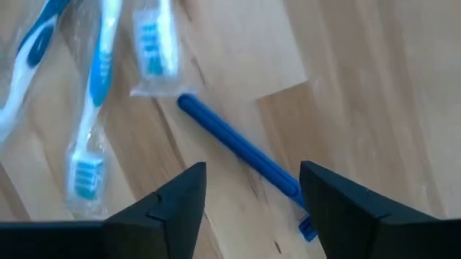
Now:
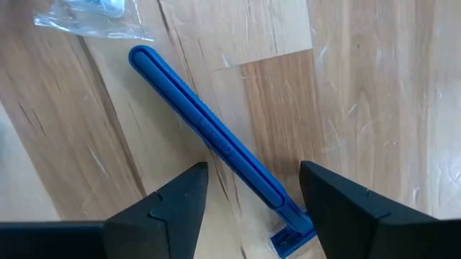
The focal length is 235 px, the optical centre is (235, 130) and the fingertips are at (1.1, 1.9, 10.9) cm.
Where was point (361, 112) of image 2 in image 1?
[357, 124]
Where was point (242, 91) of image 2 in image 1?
[260, 117]
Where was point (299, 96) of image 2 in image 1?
[303, 115]
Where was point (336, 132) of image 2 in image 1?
[339, 140]
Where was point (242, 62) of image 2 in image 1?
[257, 97]
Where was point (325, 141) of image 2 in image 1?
[331, 148]
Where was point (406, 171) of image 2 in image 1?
[411, 169]
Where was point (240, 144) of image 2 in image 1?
[259, 152]
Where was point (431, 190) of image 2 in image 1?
[440, 185]
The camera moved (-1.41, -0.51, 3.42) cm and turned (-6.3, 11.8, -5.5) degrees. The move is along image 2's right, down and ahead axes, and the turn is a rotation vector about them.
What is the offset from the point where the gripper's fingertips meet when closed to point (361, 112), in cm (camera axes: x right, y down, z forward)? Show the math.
Same point in image 1: (357, 124)
Lens distortion: small
With the camera's turn undone = (357, 124) rotated by (6.3, -11.8, 5.5) degrees = (303, 108)
Shift in x = 303 - 361 = -58 px
Pixels from centre = 303 - 235 = 68 px
Depth = (focal length * move right - pixels from centre * move ahead) / shift = (235 * (-1.41) - 68 * 3.42) / (-58) = (-331.35 - 232.56) / (-58) = -563.91 / (-58) = 9.7 cm
Right of the camera = (x - centre x) * depth / focal length = (361 - 235) * 9.7 / 235 = 5.2 cm
Down from the camera = (y - centre y) * depth / focal length = (112 - 130) * 9.7 / 235 = -0.7 cm
From the fingertips = (right, down, depth) - fingertips = (5.2, -0.7, 9.7) - (1.1, 1.9, 10.9) = (4.1, -2.6, -1.2) cm
Between the fingers? no
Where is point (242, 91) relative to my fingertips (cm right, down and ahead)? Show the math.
Same point in image 1: (260, 117)
Lens distortion: small
With the camera's turn undone = (260, 117) rotated by (6.3, -11.8, 5.5) degrees = (214, 91)
Shift in x = 214 - 242 = -28 px
Pixels from centre = 214 - 235 = -21 px
Depth = (focal length * move right - pixels from centre * move ahead) / shift = (235 * (-1.41) - (-21) * 3.42) / (-28) = (-331.35 - (-71.82)) / (-28) = -259.53 / (-28) = 9.3 cm
Right of the camera = (x - centre x) * depth / focal length = (242 - 235) * 9.3 / 235 = 0.3 cm
Down from the camera = (y - centre y) * depth / focal length = (91 - 130) * 9.3 / 235 = -1.5 cm
From the fingertips = (right, down, depth) - fingertips = (0.3, -1.5, 9.3) - (1.1, 1.9, 10.9) = (-0.8, -3.4, -1.6) cm
Between the fingers? no
